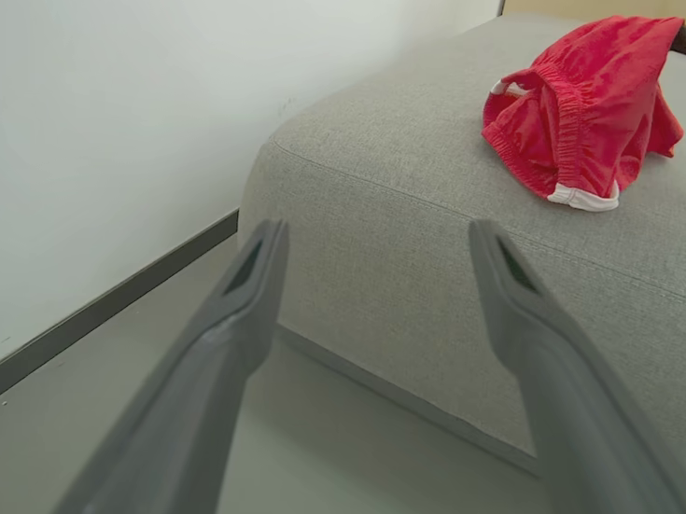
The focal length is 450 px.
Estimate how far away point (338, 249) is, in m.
0.460
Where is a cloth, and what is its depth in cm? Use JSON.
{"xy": [577, 112], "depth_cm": 35.3}
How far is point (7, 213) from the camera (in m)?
0.511
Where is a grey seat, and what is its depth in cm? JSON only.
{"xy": [668, 270], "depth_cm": 36.2}
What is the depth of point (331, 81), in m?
1.005
